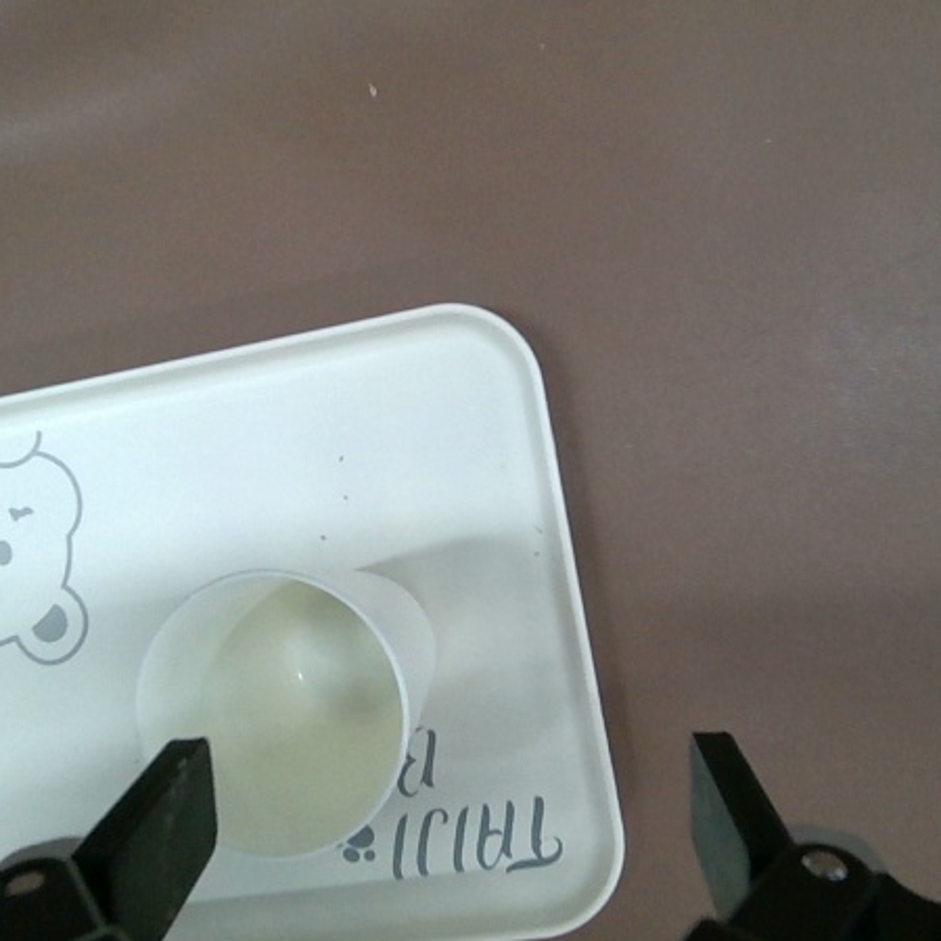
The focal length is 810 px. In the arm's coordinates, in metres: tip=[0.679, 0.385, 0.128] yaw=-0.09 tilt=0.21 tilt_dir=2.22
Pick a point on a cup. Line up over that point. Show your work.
Cup: at (302, 672)
Spot straight below the gripper: (522, 637)
Gap right in the image ~ -0.082 m
Gap up in the image ~ -0.013 m
Image right, in the arm's axes = (cos(yaw), sin(yaw)) = (cos(-0.09), sin(-0.09)) = (0.996, -0.090)
Image up, in the arm's axes = (-sin(yaw), cos(yaw)) = (0.090, 0.996)
Move = gap right * image right + gap up * image up = -0.082 * (0.996, -0.090) + (-0.013) * (0.090, 0.996) = (-0.083, -0.006) m
Target = tip + move = (0.679, 0.385) + (-0.083, -0.006) = (0.596, 0.379) m
Length of the move = sqrt((-0.083)**2 + (-0.006)**2) = 0.083 m
Lined up already (within 0.02 m)? 0.083 >= 0.02, so no
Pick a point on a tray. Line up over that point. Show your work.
Tray: at (24, 536)
Spot straight below the gripper: (522, 637)
Gap right in the image ~ -0.195 m
Gap up in the image ~ 0.036 m
Image right, in the arm's axes = (cos(yaw), sin(yaw)) = (cos(-0.09), sin(-0.09)) = (0.996, -0.090)
Image up, in the arm's axes = (-sin(yaw), cos(yaw)) = (0.090, 0.996)
Move = gap right * image right + gap up * image up = -0.195 * (0.996, -0.090) + 0.036 * (0.090, 0.996) = (-0.191, 0.053) m
Target = tip + move = (0.679, 0.385) + (-0.191, 0.053) = (0.488, 0.438) m
Length of the move = sqrt((-0.191)**2 + 0.053**2) = 0.198 m
Lined up already (within 0.02 m)? 0.198 >= 0.02, so no
